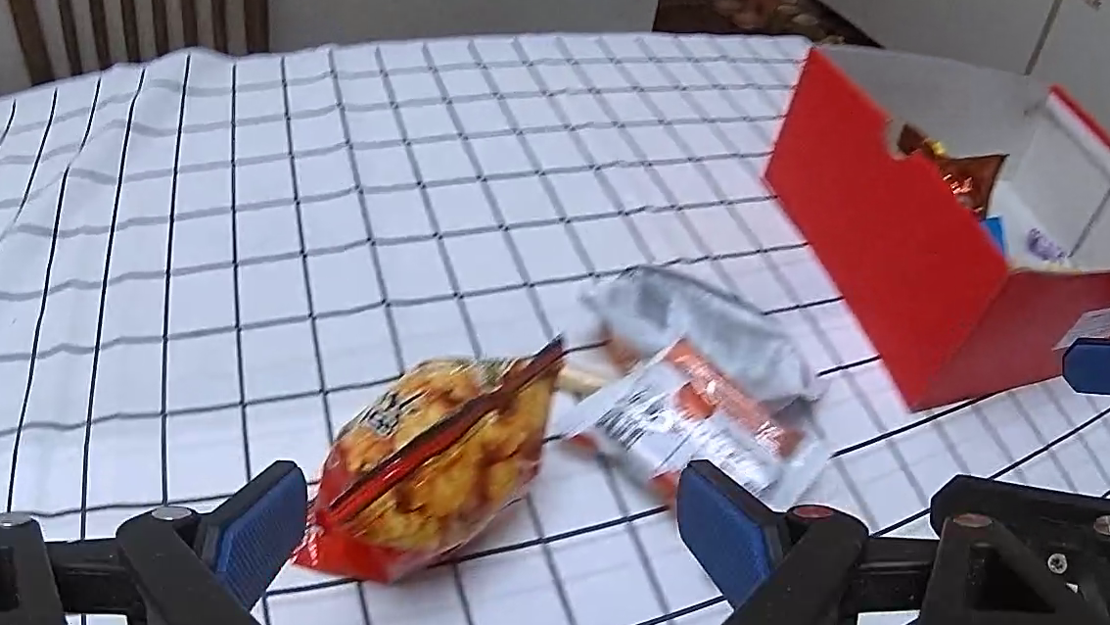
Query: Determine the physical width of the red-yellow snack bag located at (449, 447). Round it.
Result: About 2 inches across.
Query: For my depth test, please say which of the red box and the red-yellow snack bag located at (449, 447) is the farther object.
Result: It would be the red box.
